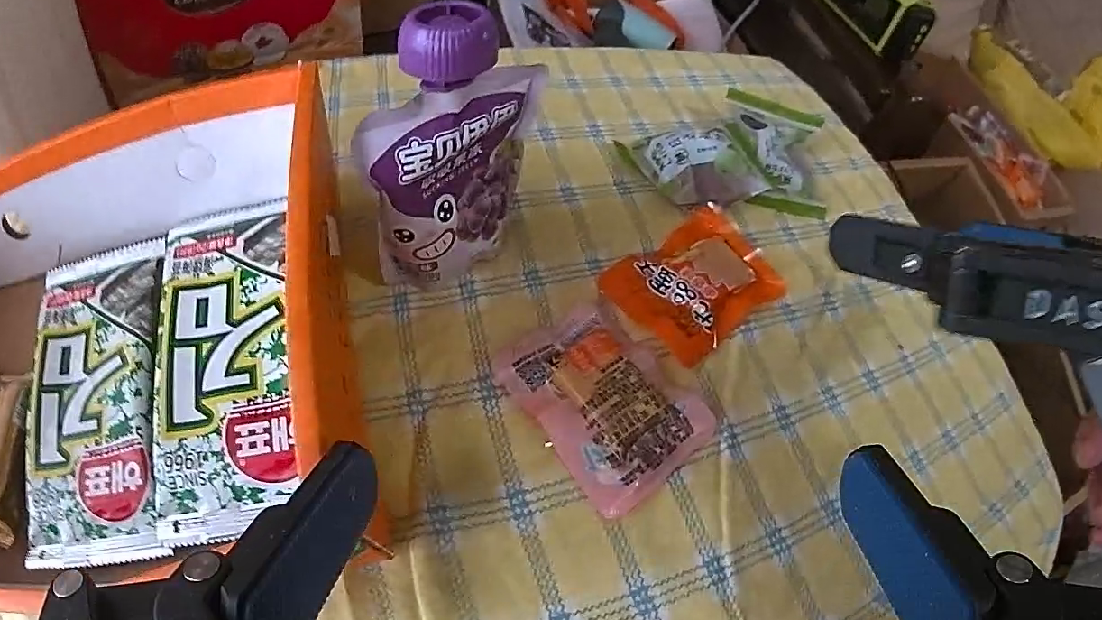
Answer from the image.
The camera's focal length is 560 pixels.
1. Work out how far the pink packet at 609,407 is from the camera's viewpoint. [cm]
21.1
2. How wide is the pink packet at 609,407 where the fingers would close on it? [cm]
5.4
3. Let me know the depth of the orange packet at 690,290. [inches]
9.7
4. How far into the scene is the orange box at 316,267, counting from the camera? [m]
0.145
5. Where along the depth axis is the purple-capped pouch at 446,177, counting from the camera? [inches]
7.8
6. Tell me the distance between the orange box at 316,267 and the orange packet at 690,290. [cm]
15.7
